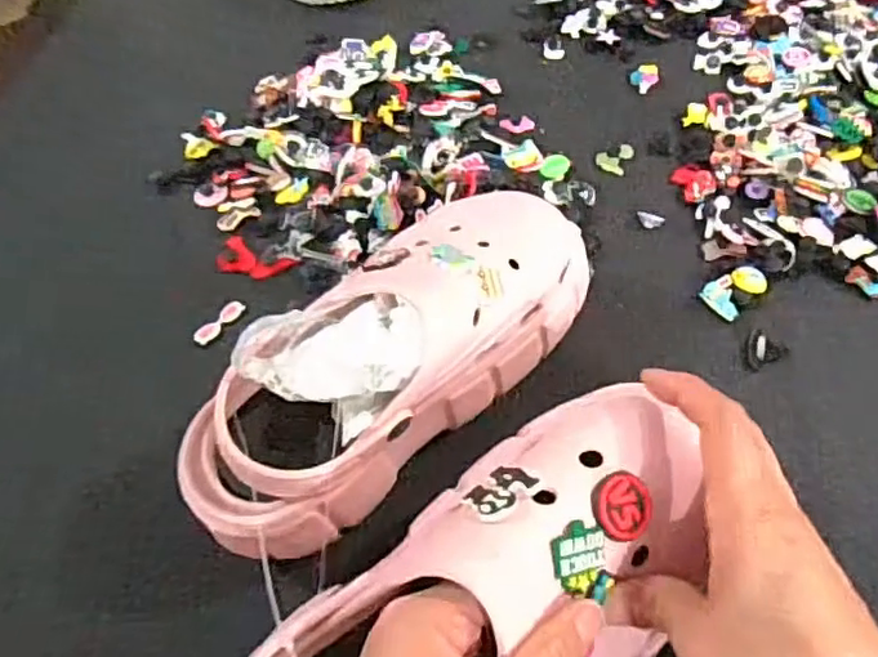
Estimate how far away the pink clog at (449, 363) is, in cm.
43.5
